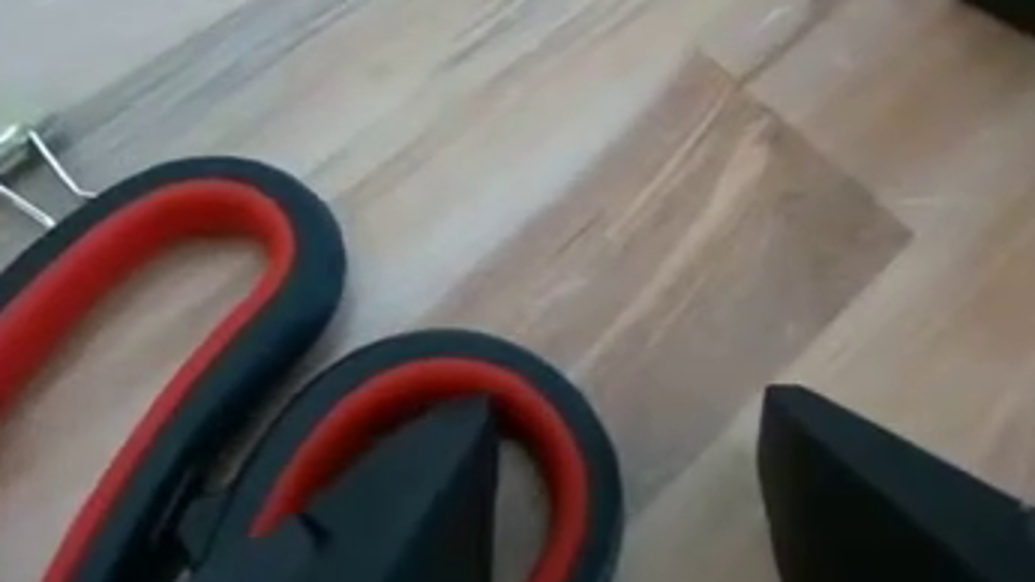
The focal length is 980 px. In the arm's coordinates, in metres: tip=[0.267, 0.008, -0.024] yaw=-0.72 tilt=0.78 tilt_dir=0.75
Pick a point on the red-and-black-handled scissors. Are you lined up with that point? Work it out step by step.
Red-and-black-handled scissors: at (157, 520)
Spot straight below the gripper: (630, 438)
Gap right in the image ≈ -0.046 m
Gap up in the image ≈ -0.013 m
Image right, in the arm's axes = (cos(yaw), sin(yaw)) = (cos(-0.72), sin(-0.72)) = (0.752, -0.659)
Image up, in the arm's axes = (-sin(yaw), cos(yaw)) = (0.659, 0.752)
Move = gap right × image right + gap up × image up = -0.046 × (0.752, -0.659) + (-0.013) × (0.659, 0.752) = (-0.043, 0.021) m
Target = tip + move = (0.267, 0.008) + (-0.043, 0.021) = (0.224, 0.029) m
Distance to move = √((-0.043)² + 0.021²) = 0.048 m
Lined up (within 0.02 m)? 0.048 ≥ 0.02, so no
